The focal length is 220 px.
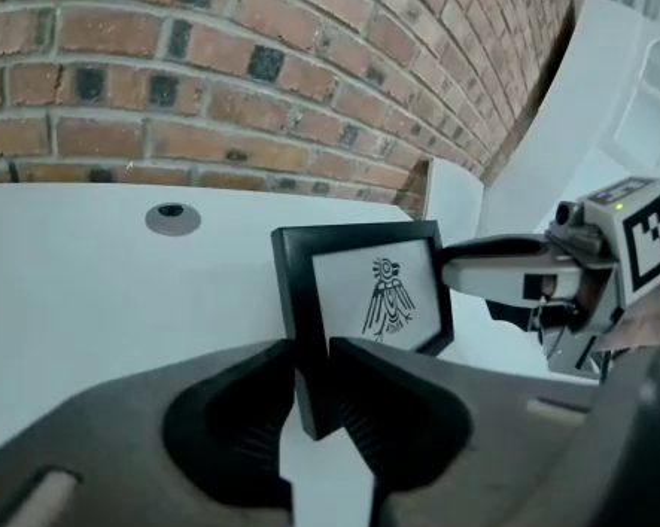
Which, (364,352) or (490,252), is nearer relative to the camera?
(364,352)

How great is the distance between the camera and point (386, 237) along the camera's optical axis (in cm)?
14.4

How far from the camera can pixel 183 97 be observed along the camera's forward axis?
18.2cm

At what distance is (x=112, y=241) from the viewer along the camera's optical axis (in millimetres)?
151

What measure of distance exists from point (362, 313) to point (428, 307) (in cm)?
6.1

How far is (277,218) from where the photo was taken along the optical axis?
11.36 inches

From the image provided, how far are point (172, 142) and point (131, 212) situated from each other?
0.338 ft

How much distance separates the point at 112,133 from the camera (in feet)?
0.53

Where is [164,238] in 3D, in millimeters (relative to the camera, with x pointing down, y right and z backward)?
(-20, -158, -183)

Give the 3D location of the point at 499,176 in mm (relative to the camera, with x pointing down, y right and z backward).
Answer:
(-323, 682, -744)

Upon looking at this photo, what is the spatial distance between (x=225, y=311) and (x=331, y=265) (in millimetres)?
103

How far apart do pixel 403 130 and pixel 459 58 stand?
0.21 m

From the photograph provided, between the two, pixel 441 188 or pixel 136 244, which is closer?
pixel 136 244

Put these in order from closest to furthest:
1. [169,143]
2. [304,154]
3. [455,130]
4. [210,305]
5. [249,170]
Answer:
1. [210,305]
2. [169,143]
3. [249,170]
4. [304,154]
5. [455,130]

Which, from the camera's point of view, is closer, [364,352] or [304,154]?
[364,352]

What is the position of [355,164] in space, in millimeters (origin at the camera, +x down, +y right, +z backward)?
(-192, 52, -411)

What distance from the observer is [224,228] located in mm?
231

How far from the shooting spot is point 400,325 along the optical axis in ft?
0.48

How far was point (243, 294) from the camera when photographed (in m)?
0.19

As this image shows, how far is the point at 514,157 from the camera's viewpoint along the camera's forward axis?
2.244 feet

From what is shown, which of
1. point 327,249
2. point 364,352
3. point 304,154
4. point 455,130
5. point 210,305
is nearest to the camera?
point 364,352

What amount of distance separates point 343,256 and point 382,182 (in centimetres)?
43.0

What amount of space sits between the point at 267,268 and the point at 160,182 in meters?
0.20
